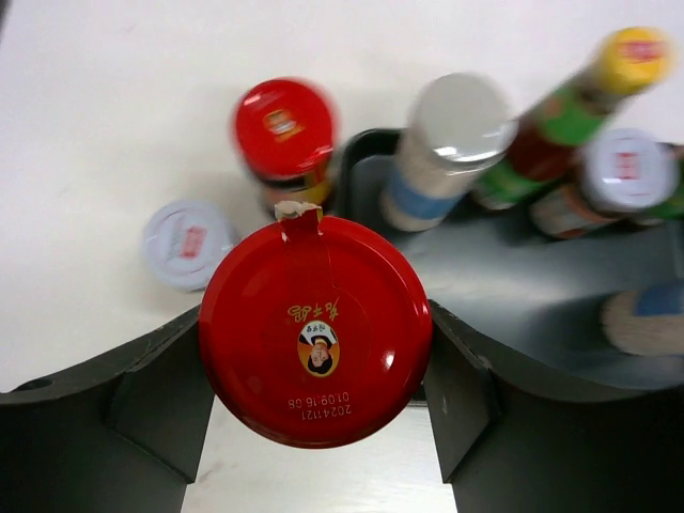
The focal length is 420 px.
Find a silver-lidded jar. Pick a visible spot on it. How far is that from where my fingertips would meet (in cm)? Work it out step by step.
Where the fingertips would meet: pixel (320, 309), depth ≈ 14.9 cm
Silver-lidded jar: pixel (460, 133), depth ≈ 24.1 cm
Ahead = object depth − fingertip depth = 24.1 − 14.9 = 9.2 cm
Right of the fingertips ≈ 7.8 cm
Down from the fingertips ≈ -9.2 cm
Straight-line distance = √(ahead² + right² + down²) = √(9.2² + 7.8² + (-9.2)²) = 15.2 cm
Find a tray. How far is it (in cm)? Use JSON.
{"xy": [530, 291], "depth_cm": 37.4}
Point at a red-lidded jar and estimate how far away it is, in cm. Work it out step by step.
Position in the image: (316, 321)
Opposite edges: (233, 249), (397, 413)
Size in the image = √((397 − 233)² + (413 − 249)²) = 232 px
Real size ≈ 6.5 cm
Distance from the camera = focal length × real size ÷ size in the image = 420 × 6.5 ÷ 232 = 11.8 cm
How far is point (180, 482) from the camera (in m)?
0.106
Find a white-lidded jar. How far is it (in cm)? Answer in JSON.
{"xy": [625, 175], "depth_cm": 29.5}
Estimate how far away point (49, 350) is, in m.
0.355
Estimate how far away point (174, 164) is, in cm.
39.0
